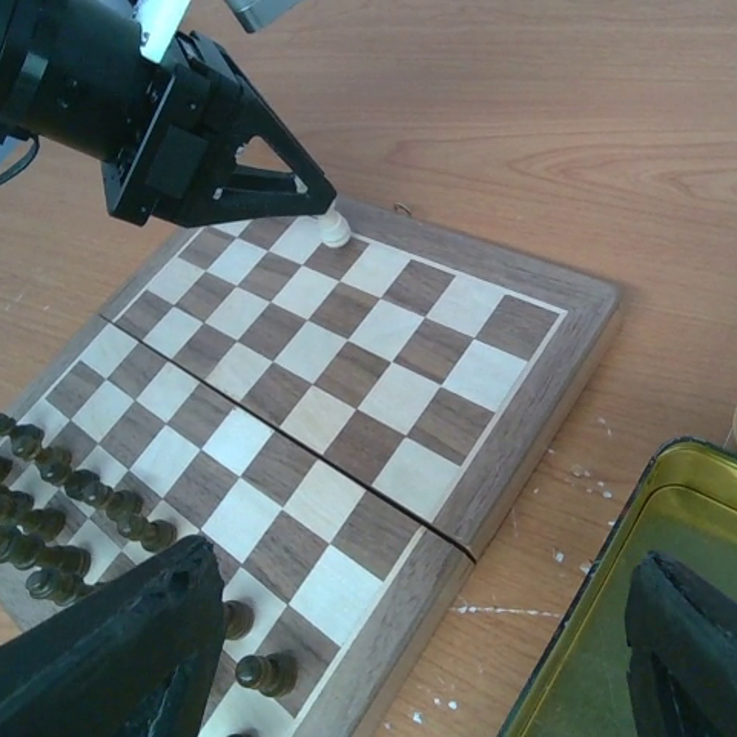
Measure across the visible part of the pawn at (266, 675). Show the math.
Actual size ≈ 1.5 cm
Edges: (266, 656), (266, 694)
Size in pixels = 694 − 656 = 38 px
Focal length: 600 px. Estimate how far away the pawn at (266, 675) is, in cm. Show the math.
Distance = focal length × actual size ÷ size in pixels = 600 × 1.5 ÷ 38 = 23.7 cm
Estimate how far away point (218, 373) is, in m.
0.329
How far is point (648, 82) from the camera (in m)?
0.394
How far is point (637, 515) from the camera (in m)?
0.252
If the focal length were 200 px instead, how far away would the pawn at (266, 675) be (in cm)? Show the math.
Distance = focal length × actual size ÷ size in pixels = 200 × 1.5 ÷ 38 = 7.9 cm
